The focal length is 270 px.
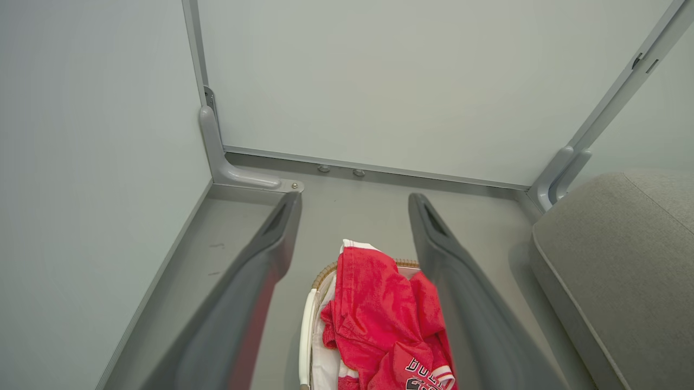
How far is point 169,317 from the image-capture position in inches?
17.83

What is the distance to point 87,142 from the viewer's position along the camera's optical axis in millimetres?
258

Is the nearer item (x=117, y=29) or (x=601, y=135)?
(x=117, y=29)

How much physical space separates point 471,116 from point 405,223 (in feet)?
1.066

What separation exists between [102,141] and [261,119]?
15.63 inches

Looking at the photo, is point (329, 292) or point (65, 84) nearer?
point (65, 84)

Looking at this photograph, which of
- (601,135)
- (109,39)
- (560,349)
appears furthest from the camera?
(601,135)

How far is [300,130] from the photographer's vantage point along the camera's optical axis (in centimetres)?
67.9

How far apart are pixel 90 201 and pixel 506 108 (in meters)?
0.801

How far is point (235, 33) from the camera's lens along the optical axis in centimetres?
52.5

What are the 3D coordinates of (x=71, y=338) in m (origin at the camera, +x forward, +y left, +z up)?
(0.260, 0.298, -0.166)

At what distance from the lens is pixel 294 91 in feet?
2.006

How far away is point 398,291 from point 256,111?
51.3 centimetres

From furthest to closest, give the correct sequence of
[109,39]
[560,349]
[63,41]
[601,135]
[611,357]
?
[601,135] > [560,349] > [611,357] > [109,39] > [63,41]

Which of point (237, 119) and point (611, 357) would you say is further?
point (237, 119)

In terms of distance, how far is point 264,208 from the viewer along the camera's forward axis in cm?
66.7

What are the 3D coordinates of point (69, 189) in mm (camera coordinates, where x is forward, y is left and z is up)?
(244, 274, -5)

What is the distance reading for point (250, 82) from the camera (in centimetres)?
59.1

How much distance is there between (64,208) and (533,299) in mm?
835

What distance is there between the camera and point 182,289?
493mm

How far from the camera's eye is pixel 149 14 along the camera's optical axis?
0.322m

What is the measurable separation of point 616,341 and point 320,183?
2.285 ft

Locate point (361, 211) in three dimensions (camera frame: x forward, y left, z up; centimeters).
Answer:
(72.4, -3.7, -7.2)
